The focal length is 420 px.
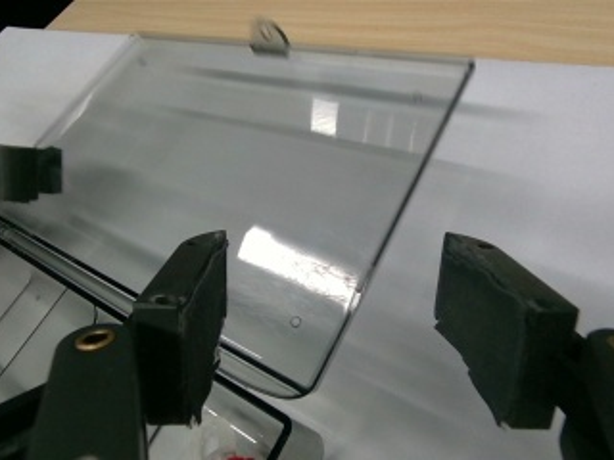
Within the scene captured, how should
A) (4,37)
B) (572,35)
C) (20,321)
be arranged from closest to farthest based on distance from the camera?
(20,321), (572,35), (4,37)

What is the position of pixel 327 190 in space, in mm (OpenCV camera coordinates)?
(9, -18, 189)

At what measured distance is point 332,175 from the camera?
0.193m

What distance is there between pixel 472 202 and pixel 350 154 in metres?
0.060

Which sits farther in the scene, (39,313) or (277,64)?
(277,64)

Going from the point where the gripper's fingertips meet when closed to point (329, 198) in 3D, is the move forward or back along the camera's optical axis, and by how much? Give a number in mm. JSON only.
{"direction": "forward", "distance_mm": 74}

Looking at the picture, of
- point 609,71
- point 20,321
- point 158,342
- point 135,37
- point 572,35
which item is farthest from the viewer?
point 135,37

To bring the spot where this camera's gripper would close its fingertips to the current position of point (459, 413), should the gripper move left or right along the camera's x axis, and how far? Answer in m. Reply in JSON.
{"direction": "right", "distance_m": 0.042}

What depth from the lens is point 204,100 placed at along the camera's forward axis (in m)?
0.254

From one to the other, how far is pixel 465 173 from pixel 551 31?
12.2cm

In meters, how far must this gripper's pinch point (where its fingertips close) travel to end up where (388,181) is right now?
0.081

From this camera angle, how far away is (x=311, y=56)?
244 millimetres

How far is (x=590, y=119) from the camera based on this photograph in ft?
0.556

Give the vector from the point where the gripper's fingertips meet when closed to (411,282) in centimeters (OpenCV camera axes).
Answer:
(3.4, 1.3, 4.3)

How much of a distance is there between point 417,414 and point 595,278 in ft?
0.239

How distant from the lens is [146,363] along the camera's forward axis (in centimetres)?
6.4

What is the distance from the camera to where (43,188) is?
0.200 m

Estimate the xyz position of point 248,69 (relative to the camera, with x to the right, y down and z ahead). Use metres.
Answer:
(-0.036, -0.099, 0.256)

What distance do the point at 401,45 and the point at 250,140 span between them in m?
0.118

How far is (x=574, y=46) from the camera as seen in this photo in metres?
0.219

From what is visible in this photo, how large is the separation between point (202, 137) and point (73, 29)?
301 millimetres

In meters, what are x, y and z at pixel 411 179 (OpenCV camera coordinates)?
(0.044, -0.022, 0.179)

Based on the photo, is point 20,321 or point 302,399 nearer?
point 302,399

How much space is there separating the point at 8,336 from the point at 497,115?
0.820 feet

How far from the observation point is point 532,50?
0.226 metres

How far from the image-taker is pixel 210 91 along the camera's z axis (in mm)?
257

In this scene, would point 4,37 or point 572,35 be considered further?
point 4,37
